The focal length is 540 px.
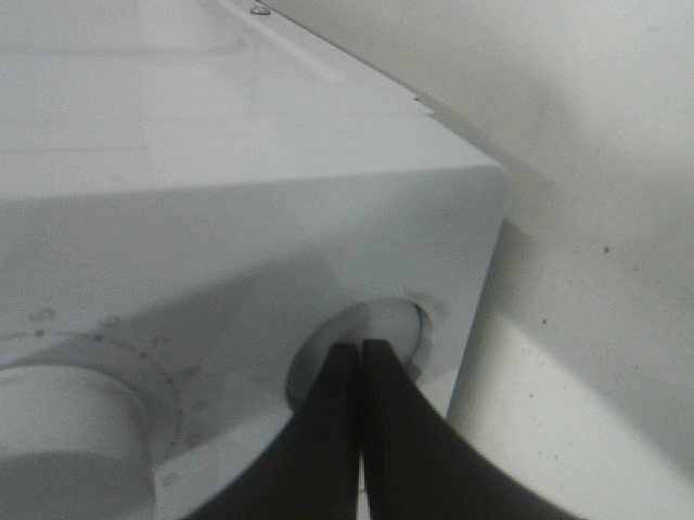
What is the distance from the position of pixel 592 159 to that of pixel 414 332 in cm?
5.2

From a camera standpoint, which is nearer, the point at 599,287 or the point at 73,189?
the point at 73,189

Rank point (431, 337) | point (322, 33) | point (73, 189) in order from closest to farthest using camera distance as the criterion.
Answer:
point (73, 189) < point (431, 337) < point (322, 33)

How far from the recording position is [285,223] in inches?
3.61

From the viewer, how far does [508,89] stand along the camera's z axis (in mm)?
132

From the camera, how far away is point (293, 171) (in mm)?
92

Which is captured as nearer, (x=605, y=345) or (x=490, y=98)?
(x=605, y=345)

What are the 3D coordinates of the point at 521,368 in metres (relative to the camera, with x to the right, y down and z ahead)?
(0.044, 0.033, 0.138)

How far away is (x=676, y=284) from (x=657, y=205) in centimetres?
1.5

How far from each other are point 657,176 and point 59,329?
0.344 ft

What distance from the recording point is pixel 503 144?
136mm

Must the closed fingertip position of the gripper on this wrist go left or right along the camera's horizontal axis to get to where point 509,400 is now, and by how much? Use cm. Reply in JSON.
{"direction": "right", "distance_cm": 4.2}

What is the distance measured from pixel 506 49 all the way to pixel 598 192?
0.04m

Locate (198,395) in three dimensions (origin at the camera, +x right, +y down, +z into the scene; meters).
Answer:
(-0.027, 0.029, 0.100)

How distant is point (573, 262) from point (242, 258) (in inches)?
2.88

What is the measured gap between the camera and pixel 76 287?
8.1 cm

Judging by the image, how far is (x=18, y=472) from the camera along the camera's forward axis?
73 millimetres

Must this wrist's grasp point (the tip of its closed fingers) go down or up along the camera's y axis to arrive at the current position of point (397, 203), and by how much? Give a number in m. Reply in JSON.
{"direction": "up", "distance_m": 0.038}

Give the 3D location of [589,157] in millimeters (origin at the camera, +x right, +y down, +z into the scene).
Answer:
(50, -17, 113)

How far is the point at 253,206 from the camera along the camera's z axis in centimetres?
8.8

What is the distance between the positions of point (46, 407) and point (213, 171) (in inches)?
1.66

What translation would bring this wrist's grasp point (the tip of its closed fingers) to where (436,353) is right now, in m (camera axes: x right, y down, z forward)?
(0.021, -0.005, 0.006)

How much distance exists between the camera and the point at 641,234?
10.4 centimetres

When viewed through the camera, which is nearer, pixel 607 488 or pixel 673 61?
pixel 673 61

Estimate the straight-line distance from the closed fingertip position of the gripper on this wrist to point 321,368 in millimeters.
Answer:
19

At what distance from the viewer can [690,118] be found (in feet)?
0.31

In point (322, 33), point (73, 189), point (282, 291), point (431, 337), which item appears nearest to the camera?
point (73, 189)
